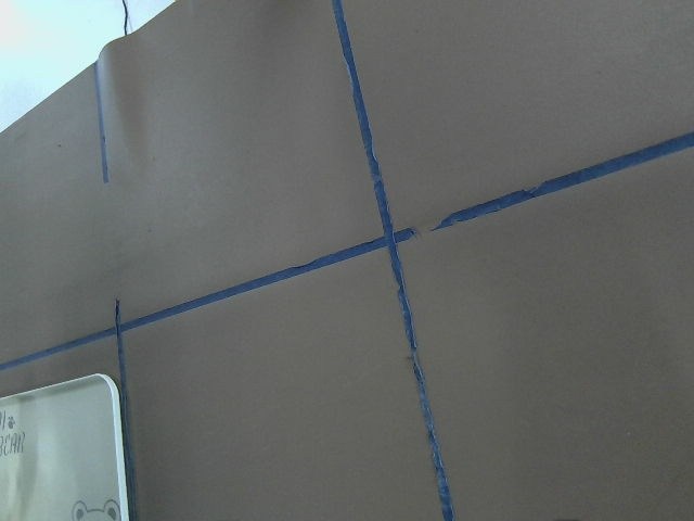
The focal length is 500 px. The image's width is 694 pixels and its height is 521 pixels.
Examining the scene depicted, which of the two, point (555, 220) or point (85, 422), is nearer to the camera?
point (555, 220)

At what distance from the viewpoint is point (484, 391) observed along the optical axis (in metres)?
0.41

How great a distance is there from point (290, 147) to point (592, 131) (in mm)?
293

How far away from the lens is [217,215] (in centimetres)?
58.1

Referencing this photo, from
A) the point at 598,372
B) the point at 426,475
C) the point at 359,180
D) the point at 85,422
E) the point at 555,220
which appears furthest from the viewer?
the point at 85,422

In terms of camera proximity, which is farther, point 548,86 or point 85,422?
point 85,422

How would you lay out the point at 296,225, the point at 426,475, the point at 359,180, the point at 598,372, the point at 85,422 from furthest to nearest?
the point at 85,422 → the point at 296,225 → the point at 359,180 → the point at 426,475 → the point at 598,372

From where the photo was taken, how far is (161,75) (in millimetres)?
659

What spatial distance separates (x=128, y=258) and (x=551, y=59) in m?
0.54

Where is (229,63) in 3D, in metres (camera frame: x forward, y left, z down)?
(0.596, 0.141, -0.232)

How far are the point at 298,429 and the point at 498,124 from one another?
33.9 cm

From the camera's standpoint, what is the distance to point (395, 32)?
485 millimetres

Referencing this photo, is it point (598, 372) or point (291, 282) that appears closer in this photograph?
point (598, 372)

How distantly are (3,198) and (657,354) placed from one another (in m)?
0.94

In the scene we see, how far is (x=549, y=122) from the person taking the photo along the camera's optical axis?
40.4 centimetres

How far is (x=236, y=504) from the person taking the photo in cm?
52.4

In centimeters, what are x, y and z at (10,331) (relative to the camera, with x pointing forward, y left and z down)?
(78.4, 53.0, 11.4)

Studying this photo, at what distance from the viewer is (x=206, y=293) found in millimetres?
577

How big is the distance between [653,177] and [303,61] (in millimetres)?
357

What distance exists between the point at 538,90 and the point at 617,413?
0.842 feet

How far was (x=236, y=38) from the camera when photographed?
1.948 feet

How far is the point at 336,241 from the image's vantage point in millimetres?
495

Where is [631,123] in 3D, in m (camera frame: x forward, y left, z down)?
(0.374, -0.212, -0.101)
